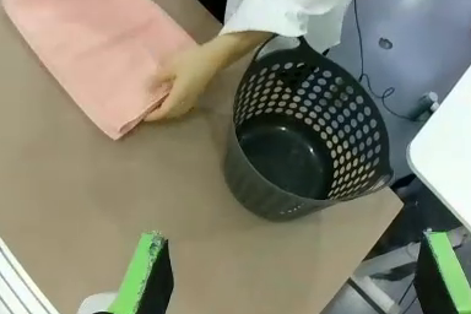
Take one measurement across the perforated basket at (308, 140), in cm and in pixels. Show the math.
Physical size ≈ 24.2 cm
Edges: (227, 149), (372, 101)
Size in the image = √((372 − 227)² + (149 − 101)²) = 153 px
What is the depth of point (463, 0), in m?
2.681
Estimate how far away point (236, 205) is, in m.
0.749
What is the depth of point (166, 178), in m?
0.734
